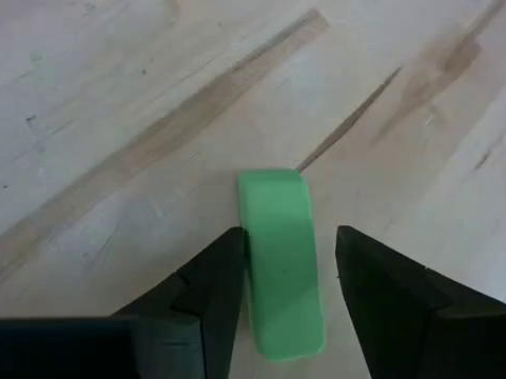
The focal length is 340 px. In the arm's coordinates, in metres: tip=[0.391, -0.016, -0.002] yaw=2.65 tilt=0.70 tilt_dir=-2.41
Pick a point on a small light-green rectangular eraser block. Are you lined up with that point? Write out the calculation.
Small light-green rectangular eraser block: at (276, 210)
Going straight down, the gripper lands at: (296, 244)
Offset right in the image ≈ -0.010 m
Offset up in the image ≈ 0.008 m
Image right, in the arm's axes = (cos(yaw), sin(yaw)) = (cos(2.65), sin(2.65)) = (-0.882, 0.472)
Image up, in the arm's axes = (-sin(yaw), cos(yaw)) = (-0.472, -0.882)
Move = offset right × image right + offset up × image up = -0.010 × (-0.882, 0.472) + 0.008 × (-0.472, -0.882) = (0.005, -0.012) m
Goal = tip + move = (0.391, -0.016) + (0.005, -0.012) = (0.396, -0.028) m
Length of the move = √(0.005² + (-0.012)²) = 0.013 m
Lined up (within 0.02 m)? 0.013 < 0.02, so yes
